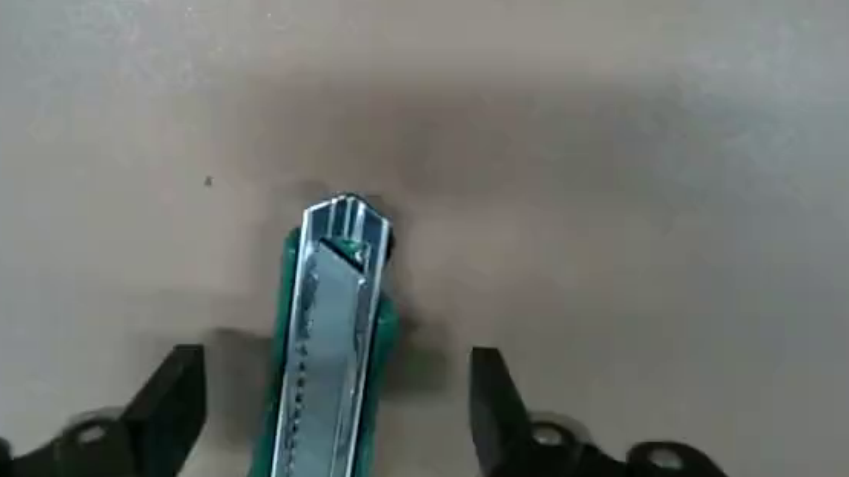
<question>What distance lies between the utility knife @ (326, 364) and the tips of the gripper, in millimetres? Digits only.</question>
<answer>11</answer>
